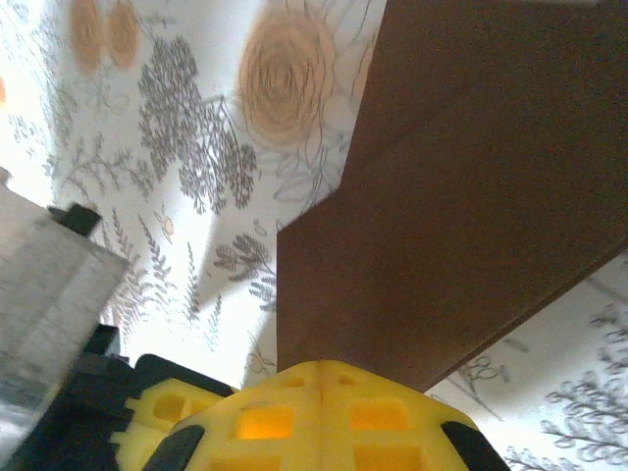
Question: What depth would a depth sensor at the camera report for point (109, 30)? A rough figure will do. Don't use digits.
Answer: one hundred eighty-one millimetres

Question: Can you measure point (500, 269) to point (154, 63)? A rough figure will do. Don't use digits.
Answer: one hundred fifty-seven millimetres

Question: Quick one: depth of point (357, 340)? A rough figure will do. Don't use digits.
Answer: one hundred nine millimetres

